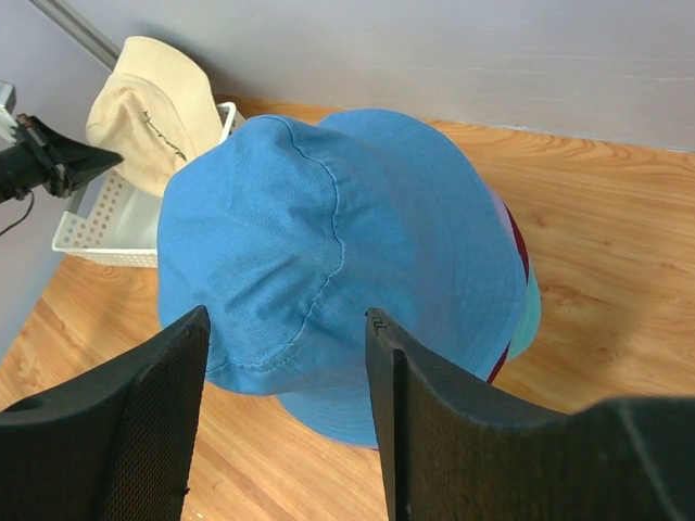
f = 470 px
left or right from the jaws to the blue hat: right
the blue hat depth along approach from the gripper tips (millimetres): 74
